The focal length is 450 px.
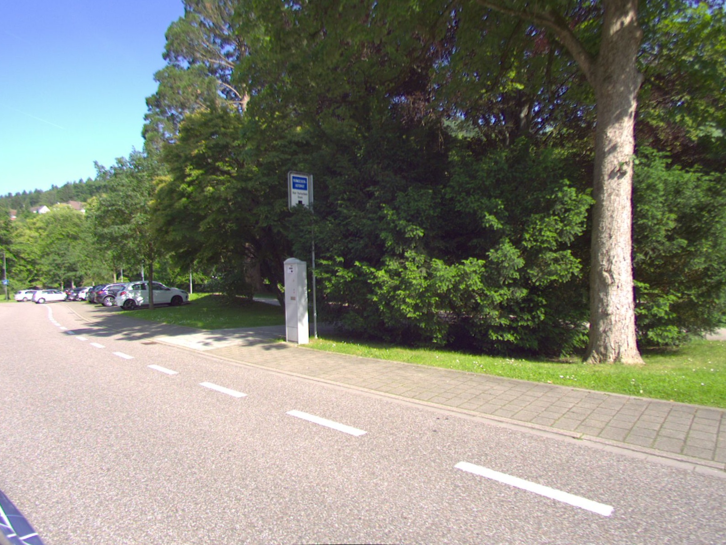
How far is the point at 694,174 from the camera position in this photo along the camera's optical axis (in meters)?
7.18

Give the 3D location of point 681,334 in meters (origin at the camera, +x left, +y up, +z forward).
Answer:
(-5.45, -1.03, 7.91)

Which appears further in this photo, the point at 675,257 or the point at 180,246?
the point at 180,246

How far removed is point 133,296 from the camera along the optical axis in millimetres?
24330

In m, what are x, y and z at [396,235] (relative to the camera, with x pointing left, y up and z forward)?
(-0.61, 0.65, 8.19)

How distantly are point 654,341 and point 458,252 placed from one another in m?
3.73

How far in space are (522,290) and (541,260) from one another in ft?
1.90

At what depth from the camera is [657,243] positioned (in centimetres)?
765

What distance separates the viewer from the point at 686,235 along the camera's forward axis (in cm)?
766

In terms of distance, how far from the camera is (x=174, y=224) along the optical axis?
16.7 meters

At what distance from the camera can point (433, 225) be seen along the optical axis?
8559mm

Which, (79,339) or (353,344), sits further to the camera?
(79,339)

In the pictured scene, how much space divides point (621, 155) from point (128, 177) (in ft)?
70.3

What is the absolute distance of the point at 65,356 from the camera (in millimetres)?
9082

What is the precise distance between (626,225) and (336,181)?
522 cm

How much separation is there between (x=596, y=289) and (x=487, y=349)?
368 centimetres

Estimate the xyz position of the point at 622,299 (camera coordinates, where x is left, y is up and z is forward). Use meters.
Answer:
(-3.96, -0.40, 7.03)

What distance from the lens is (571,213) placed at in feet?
26.6

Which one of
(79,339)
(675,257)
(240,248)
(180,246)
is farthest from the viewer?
(240,248)

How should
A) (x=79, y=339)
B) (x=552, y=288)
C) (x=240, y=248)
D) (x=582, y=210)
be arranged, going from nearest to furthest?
(x=582, y=210), (x=552, y=288), (x=79, y=339), (x=240, y=248)

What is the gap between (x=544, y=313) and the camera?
27.1 feet

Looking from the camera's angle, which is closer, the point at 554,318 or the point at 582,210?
the point at 582,210

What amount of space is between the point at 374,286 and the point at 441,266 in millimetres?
1616
